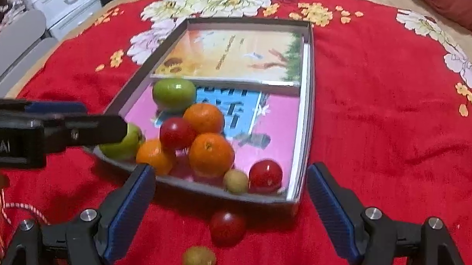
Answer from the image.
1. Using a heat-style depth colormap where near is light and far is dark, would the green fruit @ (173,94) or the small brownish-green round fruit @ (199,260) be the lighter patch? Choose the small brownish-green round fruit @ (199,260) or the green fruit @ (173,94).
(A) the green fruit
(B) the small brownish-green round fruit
B
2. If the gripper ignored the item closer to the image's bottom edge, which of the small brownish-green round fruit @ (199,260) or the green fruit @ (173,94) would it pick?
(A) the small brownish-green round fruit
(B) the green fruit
B
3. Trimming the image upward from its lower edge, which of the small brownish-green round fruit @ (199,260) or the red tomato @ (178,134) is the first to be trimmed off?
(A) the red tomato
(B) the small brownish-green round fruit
B
